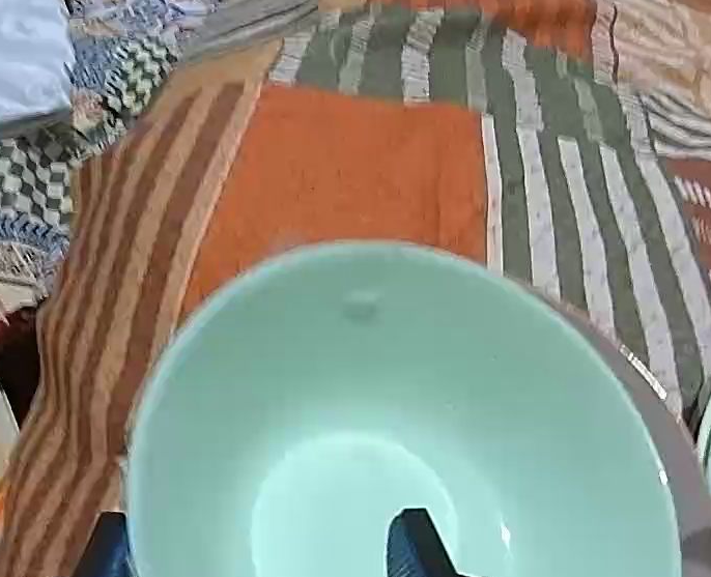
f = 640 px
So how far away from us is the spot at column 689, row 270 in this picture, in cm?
Roughly 26.3 centimetres.

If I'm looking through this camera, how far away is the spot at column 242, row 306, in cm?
Roughly 15.0 centimetres from the viewpoint.

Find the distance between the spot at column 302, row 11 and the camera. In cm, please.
The depth is 41.9 centimetres.

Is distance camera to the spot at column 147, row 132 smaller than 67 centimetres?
Yes

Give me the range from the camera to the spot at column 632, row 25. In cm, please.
Roughly 44.2 centimetres from the viewpoint.

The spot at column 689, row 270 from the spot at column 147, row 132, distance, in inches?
They're about 10.7 inches apart.

